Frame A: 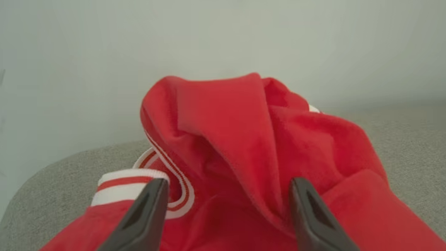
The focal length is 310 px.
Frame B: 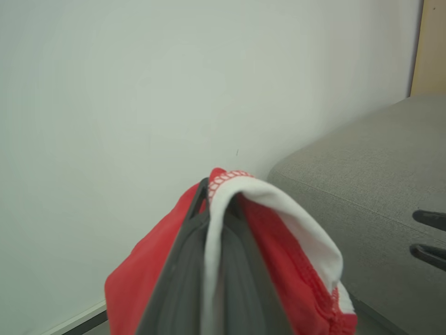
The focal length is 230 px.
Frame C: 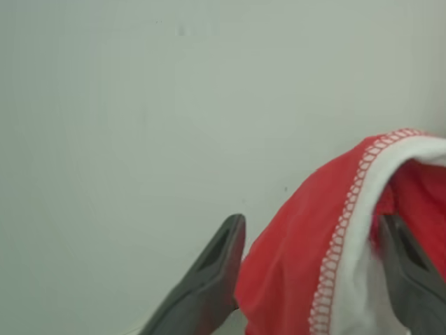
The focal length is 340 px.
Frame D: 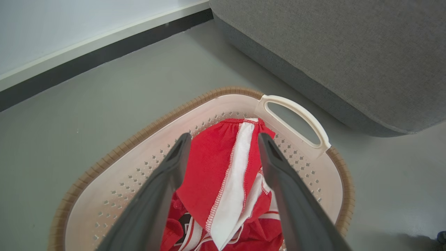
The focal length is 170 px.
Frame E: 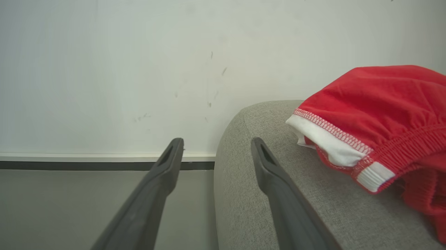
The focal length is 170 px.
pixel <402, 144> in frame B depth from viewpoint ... 23.6in
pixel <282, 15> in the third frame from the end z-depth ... 24.8in
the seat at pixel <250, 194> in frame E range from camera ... 7.6in
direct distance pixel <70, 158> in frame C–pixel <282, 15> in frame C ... 16.5in
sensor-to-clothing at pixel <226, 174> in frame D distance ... 8.4in
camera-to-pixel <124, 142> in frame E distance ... 19.5in
